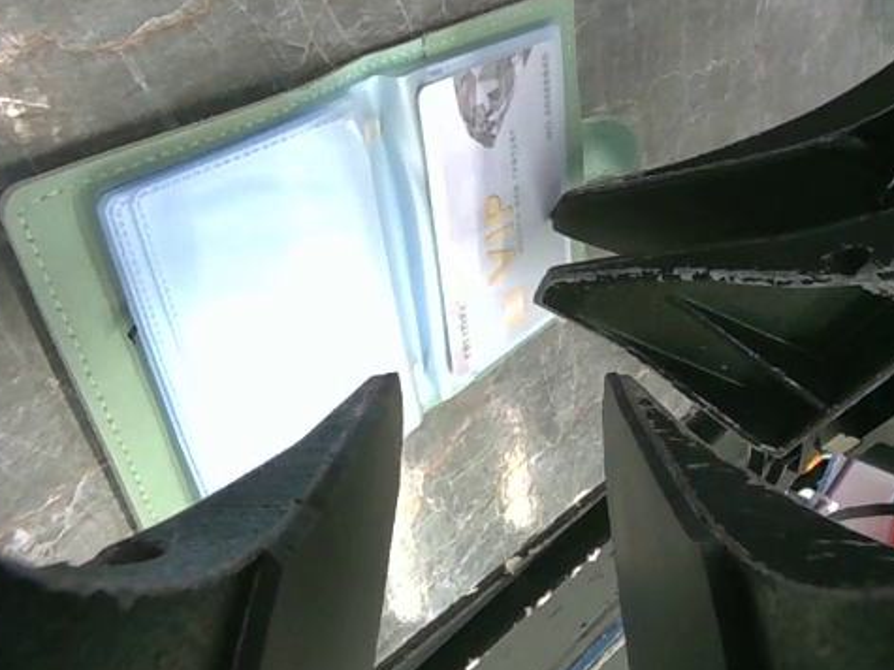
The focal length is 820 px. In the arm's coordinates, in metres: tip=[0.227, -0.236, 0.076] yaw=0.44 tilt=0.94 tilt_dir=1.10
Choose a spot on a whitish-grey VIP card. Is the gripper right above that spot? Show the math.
Whitish-grey VIP card: pixel (490, 108)
Where the gripper would land: (307, 305)
Error right in the image ≈ 0.061 m
Error up in the image ≈ 0.038 m
Image right, in the arm's axes = (cos(yaw), sin(yaw)) = (cos(0.44), sin(0.44)) = (0.905, 0.426)
Image up, in the arm's axes = (-sin(yaw), cos(yaw)) = (-0.426, 0.905)
Move = error right * image right + error up * image up = 0.061 * (0.905, 0.426) + 0.038 * (-0.426, 0.905) = (0.039, 0.060) m
Goal = tip + move = (0.227, -0.236) + (0.039, 0.060) = (0.266, -0.176) m
Distance to move = sqrt(0.039^2 + 0.060^2) = 0.072 m
Lined up (within 0.02 m)? 0.072 >= 0.02, so no
